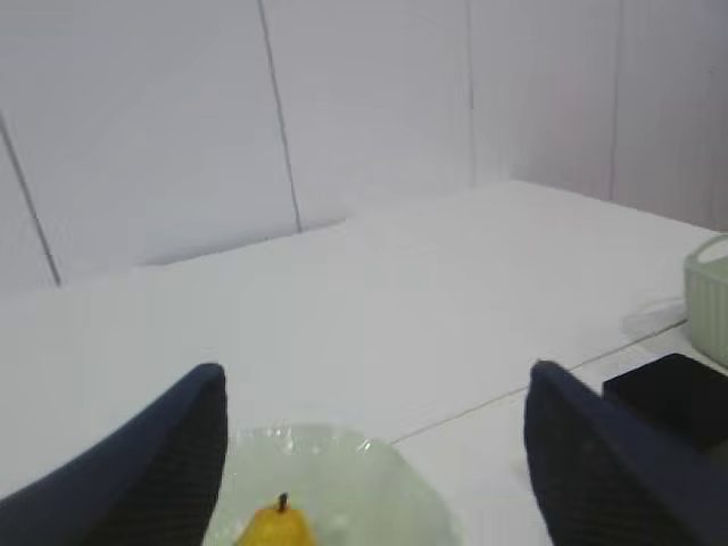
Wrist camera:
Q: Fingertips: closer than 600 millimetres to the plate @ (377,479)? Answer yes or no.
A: Yes
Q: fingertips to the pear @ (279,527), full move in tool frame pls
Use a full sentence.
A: Expressed in the hand's own frame, the displacement to the pear @ (279,527) is 50 millimetres left, 178 millimetres down and 134 millimetres forward.
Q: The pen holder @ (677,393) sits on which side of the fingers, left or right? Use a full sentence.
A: With respect to the fingers, the pen holder @ (677,393) is located on the right.
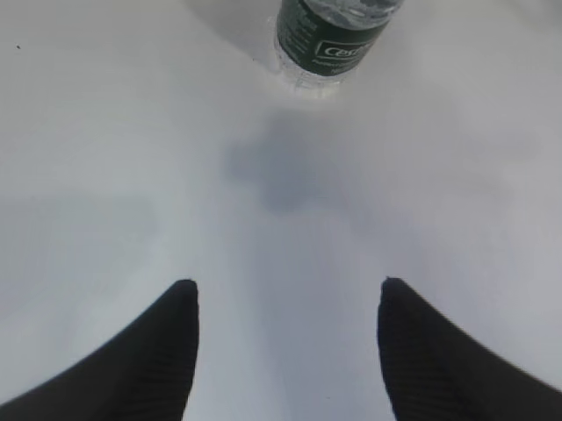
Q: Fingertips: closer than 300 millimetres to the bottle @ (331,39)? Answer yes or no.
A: Yes
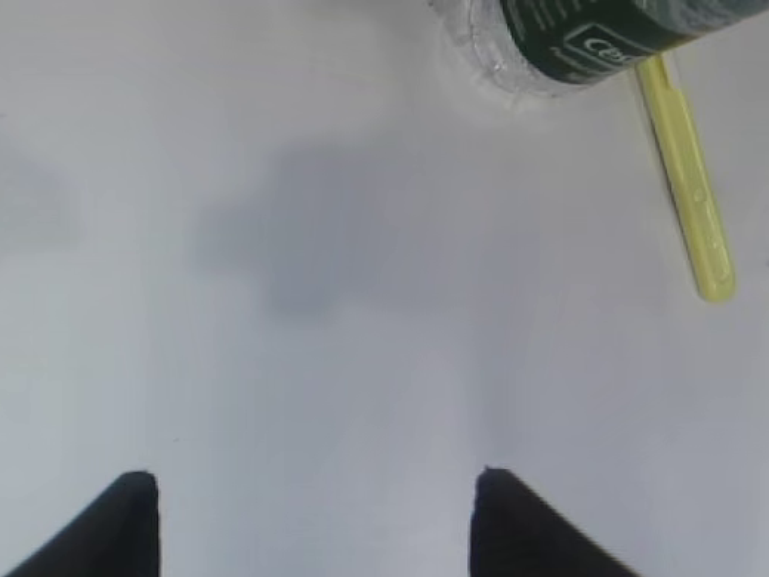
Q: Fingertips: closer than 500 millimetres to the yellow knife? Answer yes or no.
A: Yes
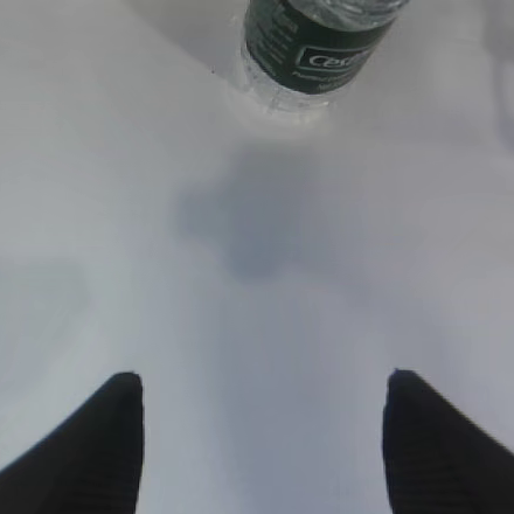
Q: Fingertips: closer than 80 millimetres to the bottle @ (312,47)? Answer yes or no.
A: No
